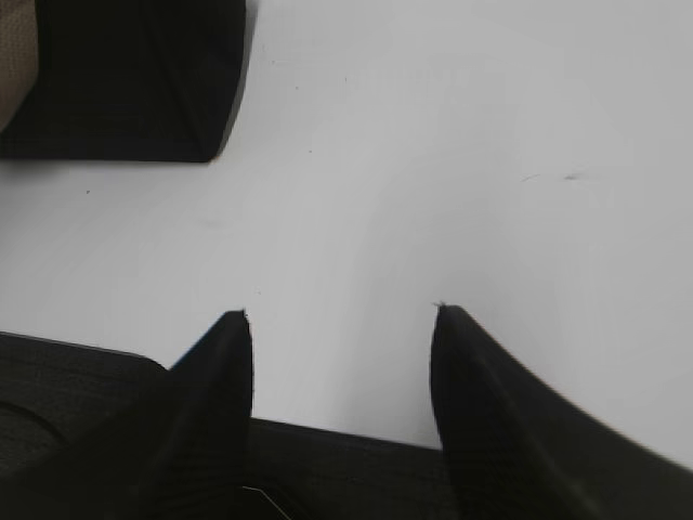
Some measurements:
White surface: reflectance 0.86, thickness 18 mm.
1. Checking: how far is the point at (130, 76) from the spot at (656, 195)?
32.8 cm.
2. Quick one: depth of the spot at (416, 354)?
30.9 cm.
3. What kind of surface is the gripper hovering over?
A white, slightly marked flat surface
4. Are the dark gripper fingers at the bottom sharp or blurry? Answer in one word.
Blurry
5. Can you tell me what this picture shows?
Two dark gripper fingers reach over a mostly empty white surface, with a black object partly visible in the upper left corner.
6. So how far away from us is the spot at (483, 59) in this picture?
38.6 cm.
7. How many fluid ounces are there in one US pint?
16 fluid ounces
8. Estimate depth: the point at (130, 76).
30.0 cm.
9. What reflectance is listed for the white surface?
0.86
